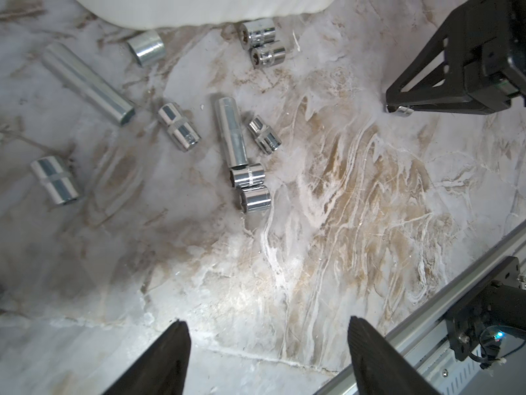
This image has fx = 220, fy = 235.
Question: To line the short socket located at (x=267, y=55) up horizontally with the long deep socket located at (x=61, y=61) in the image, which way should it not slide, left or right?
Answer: Right.

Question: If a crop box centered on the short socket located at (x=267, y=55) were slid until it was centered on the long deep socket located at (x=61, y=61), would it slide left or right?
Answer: Left.

